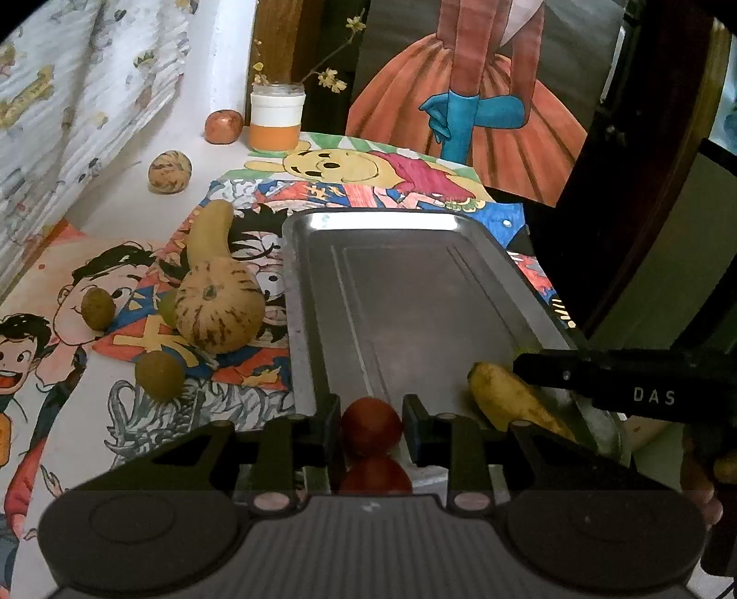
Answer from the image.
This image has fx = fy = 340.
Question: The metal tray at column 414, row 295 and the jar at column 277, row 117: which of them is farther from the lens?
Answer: jar

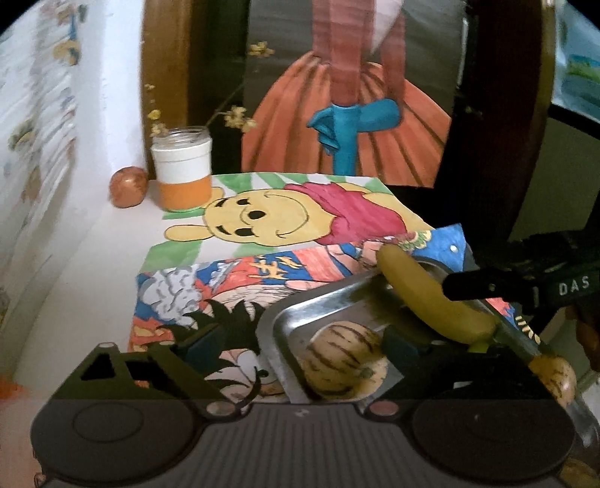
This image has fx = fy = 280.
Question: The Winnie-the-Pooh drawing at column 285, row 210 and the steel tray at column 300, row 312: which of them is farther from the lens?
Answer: Winnie-the-Pooh drawing

